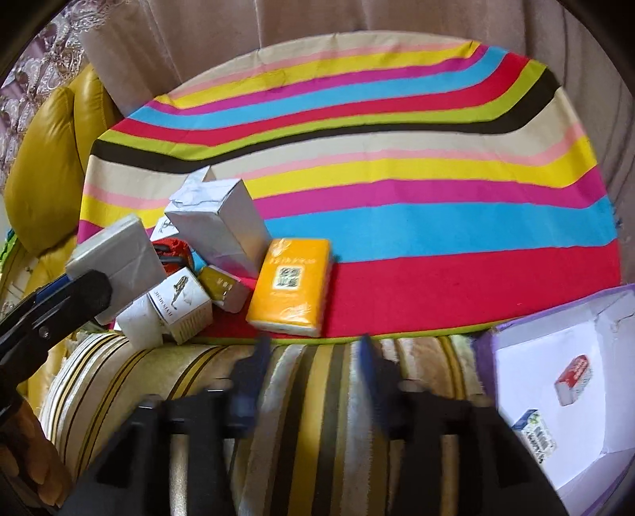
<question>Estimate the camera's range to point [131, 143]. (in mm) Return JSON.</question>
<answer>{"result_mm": 339}</answer>
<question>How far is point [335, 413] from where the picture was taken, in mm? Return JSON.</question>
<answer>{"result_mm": 107}</answer>
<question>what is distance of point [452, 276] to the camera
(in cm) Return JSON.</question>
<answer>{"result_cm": 18.1}</answer>
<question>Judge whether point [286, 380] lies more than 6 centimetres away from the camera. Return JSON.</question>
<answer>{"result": true}</answer>
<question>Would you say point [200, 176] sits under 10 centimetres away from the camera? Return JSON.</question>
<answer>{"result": false}</answer>
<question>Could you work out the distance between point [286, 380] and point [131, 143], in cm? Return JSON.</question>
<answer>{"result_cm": 52.1}</answer>
